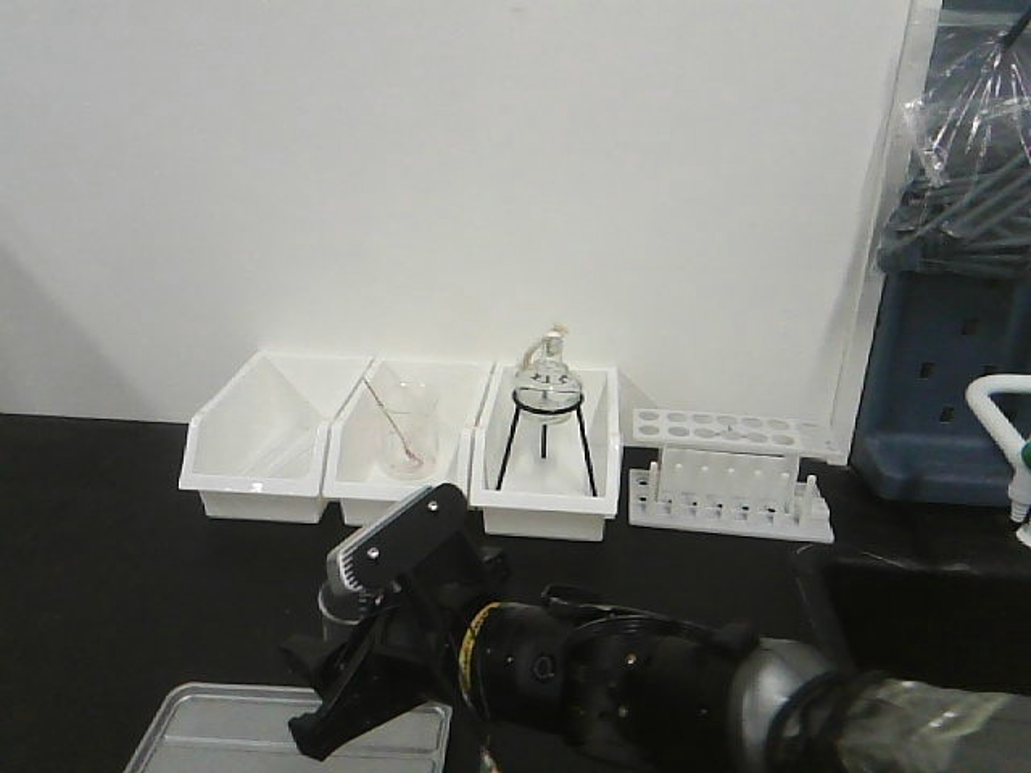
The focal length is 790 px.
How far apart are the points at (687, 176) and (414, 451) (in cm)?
46.3
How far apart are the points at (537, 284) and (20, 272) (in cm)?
67.4
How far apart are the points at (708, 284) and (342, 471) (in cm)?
47.4
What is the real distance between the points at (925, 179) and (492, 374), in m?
0.521
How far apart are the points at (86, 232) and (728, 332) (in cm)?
81.6
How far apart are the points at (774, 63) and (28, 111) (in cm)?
86.0
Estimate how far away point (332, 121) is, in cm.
91.9
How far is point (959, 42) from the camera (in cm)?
77.8
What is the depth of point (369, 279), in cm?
98.7
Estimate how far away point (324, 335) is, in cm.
102.7
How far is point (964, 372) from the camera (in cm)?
92.1
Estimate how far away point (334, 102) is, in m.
0.906
